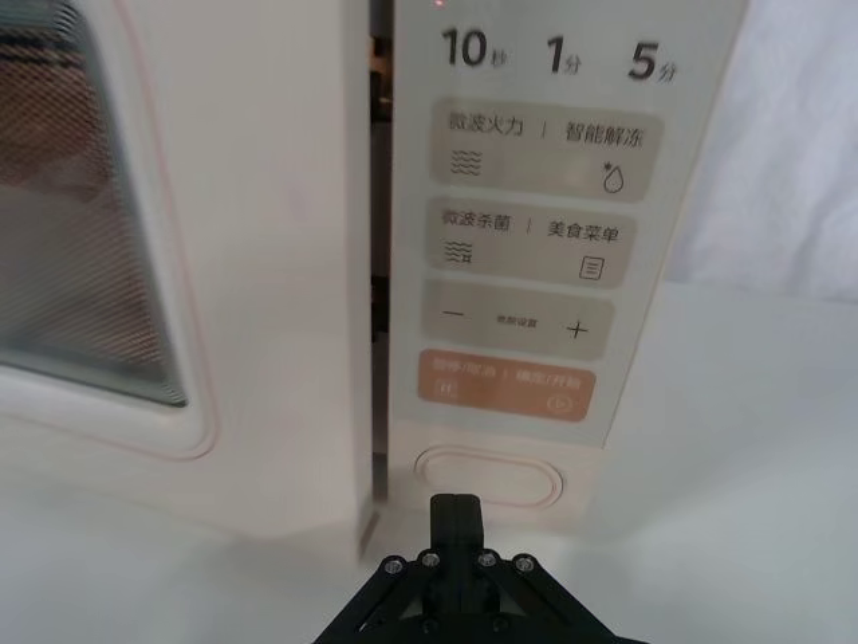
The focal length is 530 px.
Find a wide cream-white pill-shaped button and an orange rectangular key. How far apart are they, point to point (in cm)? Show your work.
Wide cream-white pill-shaped button: at (485, 475), depth ≈ 20.4 cm
Orange rectangular key: at (506, 387), depth ≈ 17.9 cm
Gap across the image ≈ 3.7 cm
Depth gap = 20.4 - 17.9 = 2.5 cm
Total distance = sqrt(gap across the image^2 + depth gap^2) = sqrt(3.7^2 + 2.5^2) = 4.5 cm
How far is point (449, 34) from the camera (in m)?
0.126
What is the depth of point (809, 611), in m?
0.213
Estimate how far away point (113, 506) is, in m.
0.233
